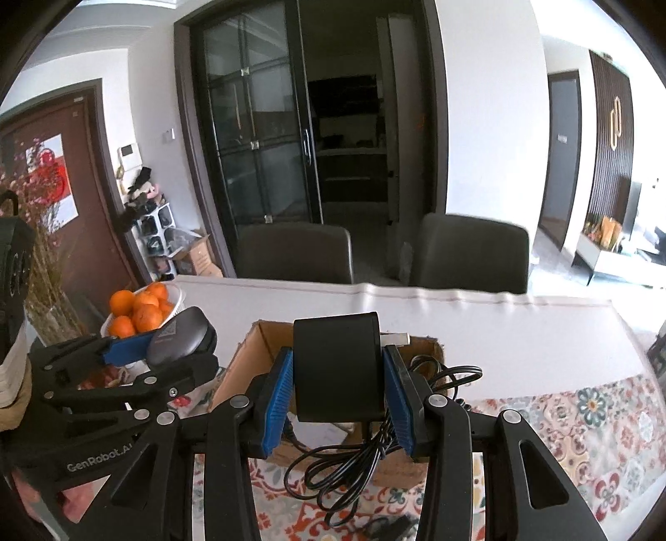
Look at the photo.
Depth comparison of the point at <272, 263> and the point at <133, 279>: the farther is the point at <133, 279>.
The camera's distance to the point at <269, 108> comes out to 119.0 centimeters.
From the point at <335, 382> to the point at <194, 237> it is 183.5 centimeters.
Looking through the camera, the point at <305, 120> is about 119.3 centimeters away.
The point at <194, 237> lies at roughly 159.2 centimeters from the camera.
